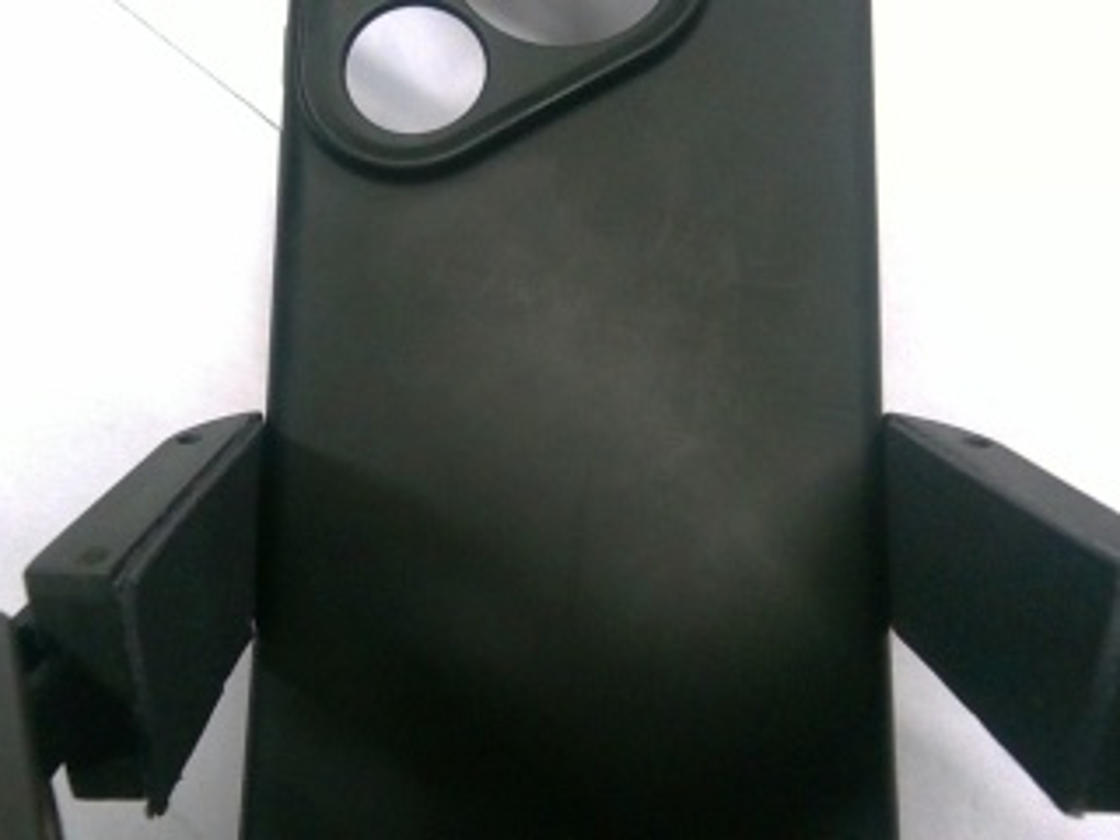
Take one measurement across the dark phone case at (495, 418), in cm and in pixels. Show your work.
Actual span ≈ 6.6 cm
Endpoints: (271, 418), (876, 418)
Span in the image = 876 − 271 = 605 px
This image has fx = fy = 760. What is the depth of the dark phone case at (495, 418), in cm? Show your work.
Depth = focal length × actual span / span in the image = 760 × 6.6 / 605 = 8.3 cm
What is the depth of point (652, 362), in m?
0.081
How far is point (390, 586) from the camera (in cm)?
8.1
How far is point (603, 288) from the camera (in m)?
0.081
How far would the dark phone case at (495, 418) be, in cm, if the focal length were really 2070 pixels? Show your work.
Depth = focal length × actual span / span in the image = 2070 × 6.6 / 605 = 22.6 cm
